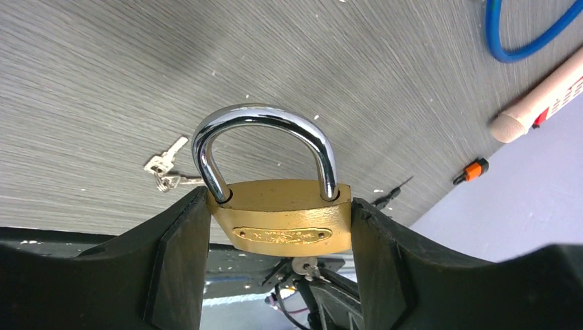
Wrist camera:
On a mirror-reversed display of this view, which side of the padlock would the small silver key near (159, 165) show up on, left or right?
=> Right
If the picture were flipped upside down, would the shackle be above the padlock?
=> No
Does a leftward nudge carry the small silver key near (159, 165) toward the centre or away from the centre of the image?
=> Away from the centre
